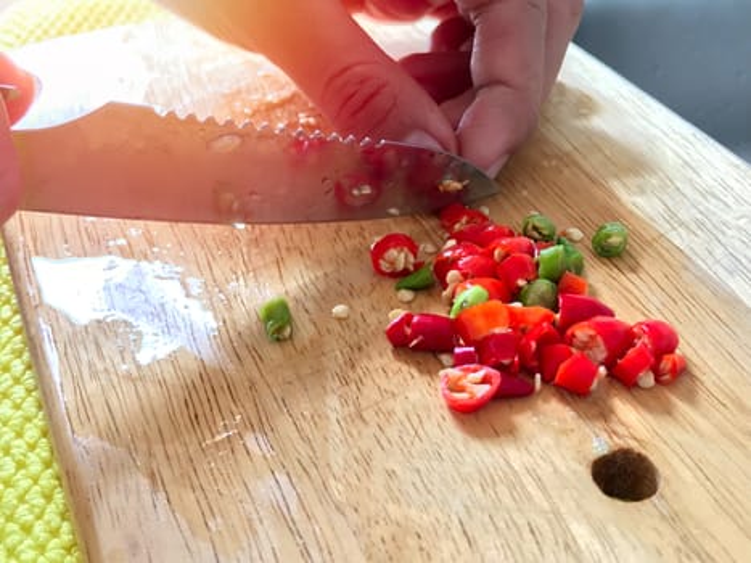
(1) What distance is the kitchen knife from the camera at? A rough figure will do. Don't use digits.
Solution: Fourteen inches
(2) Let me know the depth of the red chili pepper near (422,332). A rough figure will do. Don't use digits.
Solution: Thirteen inches
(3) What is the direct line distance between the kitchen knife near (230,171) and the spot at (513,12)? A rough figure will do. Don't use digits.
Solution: Four inches
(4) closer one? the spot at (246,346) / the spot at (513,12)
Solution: The spot at (246,346)
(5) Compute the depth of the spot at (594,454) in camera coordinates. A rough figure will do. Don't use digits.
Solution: Twelve inches
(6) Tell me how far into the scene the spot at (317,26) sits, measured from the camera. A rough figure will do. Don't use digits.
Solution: Fifteen inches
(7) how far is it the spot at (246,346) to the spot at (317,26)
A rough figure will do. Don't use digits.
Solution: Four inches
